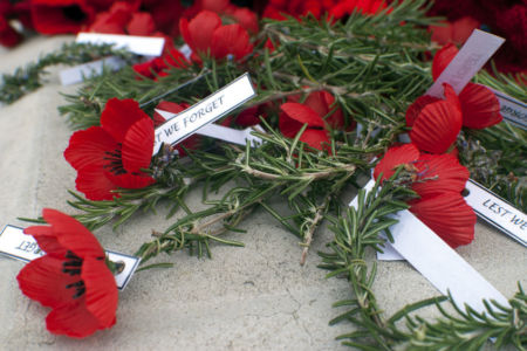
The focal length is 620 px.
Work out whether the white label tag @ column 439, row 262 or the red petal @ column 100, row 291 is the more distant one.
I think the white label tag.
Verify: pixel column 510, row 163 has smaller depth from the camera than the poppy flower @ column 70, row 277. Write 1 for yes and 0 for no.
0
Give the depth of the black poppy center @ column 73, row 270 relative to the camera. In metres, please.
0.331 metres, roughly.
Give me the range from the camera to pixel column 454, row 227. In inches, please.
Roughly 14.1 inches from the viewpoint.
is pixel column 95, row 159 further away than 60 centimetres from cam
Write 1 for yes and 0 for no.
0
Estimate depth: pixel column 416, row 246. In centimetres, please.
It's 36.2 centimetres away.
